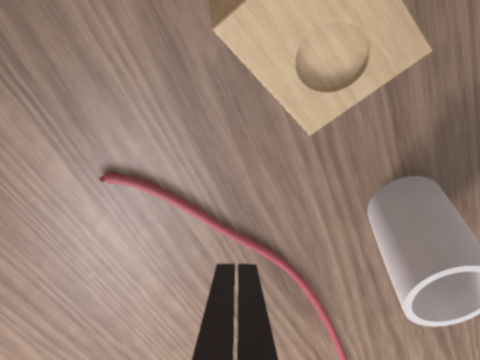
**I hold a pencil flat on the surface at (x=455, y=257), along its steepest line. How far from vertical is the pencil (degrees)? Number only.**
0

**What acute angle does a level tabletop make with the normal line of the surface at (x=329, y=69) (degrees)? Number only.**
90

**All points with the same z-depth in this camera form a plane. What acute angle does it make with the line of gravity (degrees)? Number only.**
50

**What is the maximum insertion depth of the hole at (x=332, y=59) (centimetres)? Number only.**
0.4

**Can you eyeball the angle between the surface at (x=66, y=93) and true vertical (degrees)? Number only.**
90

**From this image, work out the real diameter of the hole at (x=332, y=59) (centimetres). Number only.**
2.9

